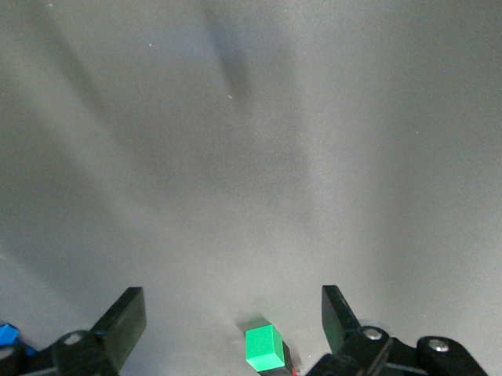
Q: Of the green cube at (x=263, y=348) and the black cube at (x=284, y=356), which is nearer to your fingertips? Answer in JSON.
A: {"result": "green cube"}
